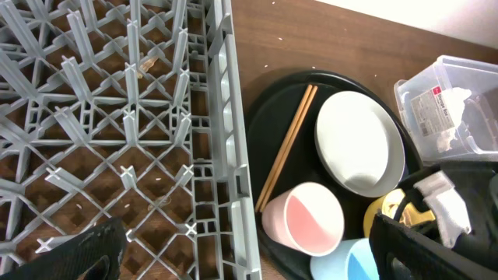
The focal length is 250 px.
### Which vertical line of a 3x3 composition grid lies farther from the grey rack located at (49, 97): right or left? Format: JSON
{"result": "right"}

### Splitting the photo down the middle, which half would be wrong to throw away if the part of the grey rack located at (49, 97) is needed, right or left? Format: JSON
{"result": "left"}

